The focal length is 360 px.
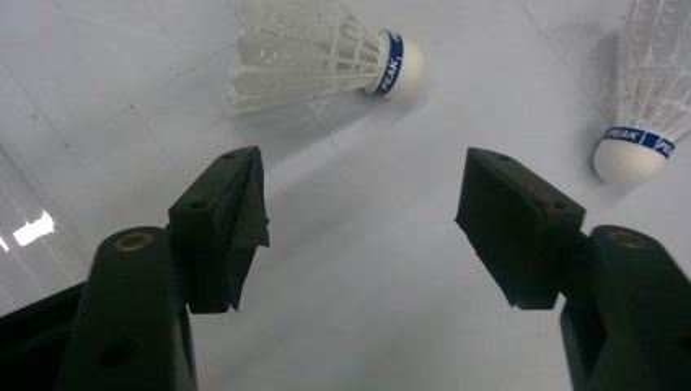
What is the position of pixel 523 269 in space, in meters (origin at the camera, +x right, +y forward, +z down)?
(0.041, 0.082, 0.017)

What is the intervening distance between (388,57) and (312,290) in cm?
10.0

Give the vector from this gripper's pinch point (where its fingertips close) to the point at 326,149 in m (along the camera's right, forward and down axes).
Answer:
(-0.013, 0.051, -0.016)

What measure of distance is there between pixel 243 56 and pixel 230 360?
0.12 meters

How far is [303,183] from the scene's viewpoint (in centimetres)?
15.6

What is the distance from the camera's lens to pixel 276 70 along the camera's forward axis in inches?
4.52

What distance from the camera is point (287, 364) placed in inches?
5.79

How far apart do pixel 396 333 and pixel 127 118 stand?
14.7 cm

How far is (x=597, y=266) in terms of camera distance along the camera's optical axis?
0.07 meters

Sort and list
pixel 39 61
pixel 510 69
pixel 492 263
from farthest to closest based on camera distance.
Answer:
pixel 510 69, pixel 39 61, pixel 492 263

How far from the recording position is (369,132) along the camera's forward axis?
0.532ft

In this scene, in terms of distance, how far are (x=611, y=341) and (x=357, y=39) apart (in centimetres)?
11.6

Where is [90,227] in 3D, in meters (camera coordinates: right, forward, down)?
(-0.103, 0.142, 0.013)

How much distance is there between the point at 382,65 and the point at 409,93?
21 millimetres

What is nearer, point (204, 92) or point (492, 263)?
point (492, 263)

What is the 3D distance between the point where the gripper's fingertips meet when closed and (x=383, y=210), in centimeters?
5.4

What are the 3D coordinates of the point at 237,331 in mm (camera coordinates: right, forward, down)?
(-45, 146, 56)

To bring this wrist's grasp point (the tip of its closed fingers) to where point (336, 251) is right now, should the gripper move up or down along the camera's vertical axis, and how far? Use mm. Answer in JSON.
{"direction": "down", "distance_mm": 29}

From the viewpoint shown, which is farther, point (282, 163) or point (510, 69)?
point (510, 69)

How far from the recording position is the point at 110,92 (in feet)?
0.49

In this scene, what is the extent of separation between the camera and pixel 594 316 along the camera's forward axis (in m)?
0.07

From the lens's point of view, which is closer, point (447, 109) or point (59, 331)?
point (59, 331)

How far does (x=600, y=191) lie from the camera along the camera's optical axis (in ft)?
0.57

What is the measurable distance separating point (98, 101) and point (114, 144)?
0.064 feet

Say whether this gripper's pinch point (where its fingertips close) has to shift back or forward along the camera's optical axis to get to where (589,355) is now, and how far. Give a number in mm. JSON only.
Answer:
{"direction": "back", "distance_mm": 45}

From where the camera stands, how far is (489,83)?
0.568 ft

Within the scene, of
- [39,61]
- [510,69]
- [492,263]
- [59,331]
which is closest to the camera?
[59,331]
